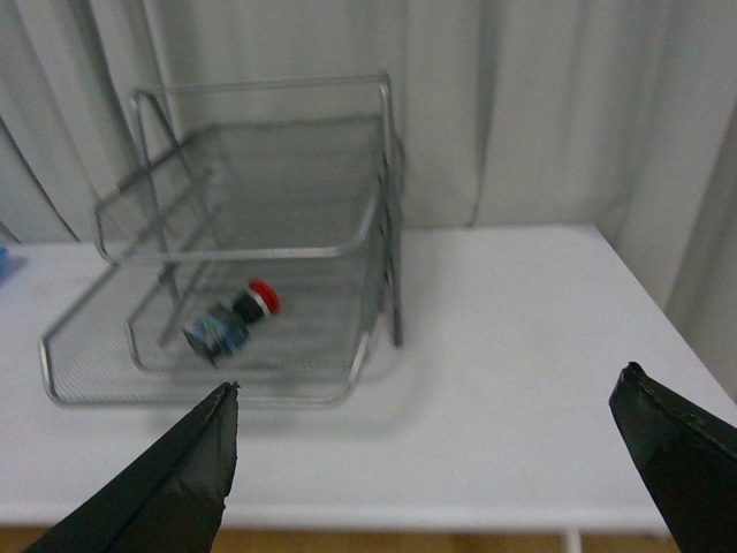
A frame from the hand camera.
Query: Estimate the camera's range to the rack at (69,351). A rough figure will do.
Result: About 37cm.
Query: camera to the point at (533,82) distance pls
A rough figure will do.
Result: About 59cm.
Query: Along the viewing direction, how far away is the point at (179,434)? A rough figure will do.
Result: About 8cm.
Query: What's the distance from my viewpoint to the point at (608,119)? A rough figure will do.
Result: About 61cm.
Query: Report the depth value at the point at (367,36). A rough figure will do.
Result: About 56cm.
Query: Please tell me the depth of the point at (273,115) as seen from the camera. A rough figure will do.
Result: About 63cm.
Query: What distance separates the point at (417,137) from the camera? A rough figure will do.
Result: About 64cm.
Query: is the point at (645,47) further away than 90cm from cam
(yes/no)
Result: No.
